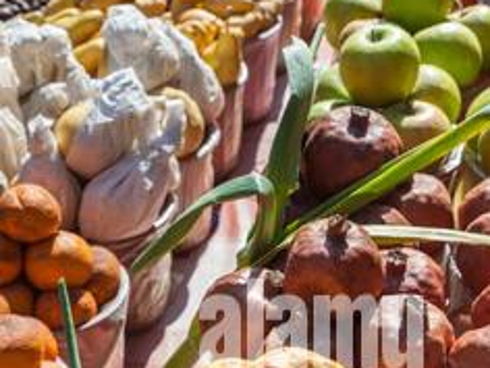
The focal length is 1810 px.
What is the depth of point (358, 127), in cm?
141.5
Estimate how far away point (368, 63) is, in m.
1.56
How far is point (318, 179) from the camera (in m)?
1.42
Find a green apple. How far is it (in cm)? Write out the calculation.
Position in the image: (378, 65)
Edges: (370, 107), (389, 23)
Apparent size = √((389 − 370)² + (107 − 23)²) = 86 px
Physical size ≈ 7.4 cm
Distance = focal length × physical size ÷ apparent size = 1810 × 7.4 ÷ 86 = 155.7 cm
